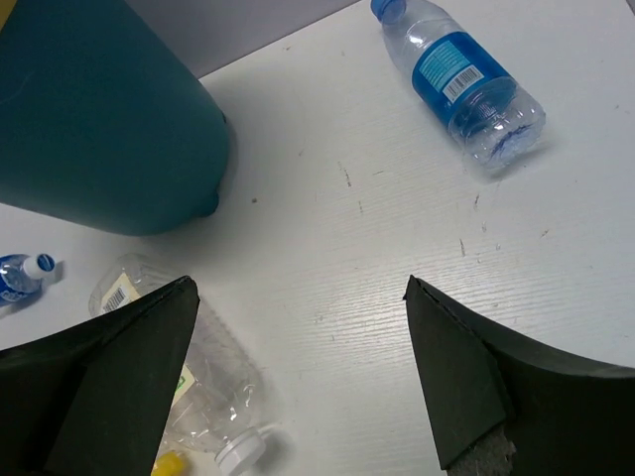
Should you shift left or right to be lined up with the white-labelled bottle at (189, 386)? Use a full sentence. From the hand's current position, the white-labelled bottle at (189, 386) is to the left.
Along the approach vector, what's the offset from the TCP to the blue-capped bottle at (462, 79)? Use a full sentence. Along the tool axis, the blue-capped bottle at (462, 79) sits beyond the tool tip by 21.7 centimetres.
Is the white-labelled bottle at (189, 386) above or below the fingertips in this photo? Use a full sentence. The white-labelled bottle at (189, 386) appears below the fingertips in the photo.
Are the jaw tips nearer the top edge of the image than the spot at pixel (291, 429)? Yes.
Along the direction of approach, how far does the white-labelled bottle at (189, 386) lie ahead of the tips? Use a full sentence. Depth-wise, along the approach, the white-labelled bottle at (189, 386) lies in front of the fingers by 5.8 centimetres.
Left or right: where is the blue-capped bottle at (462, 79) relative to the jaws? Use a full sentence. The blue-capped bottle at (462, 79) is positioned to the gripper's right.
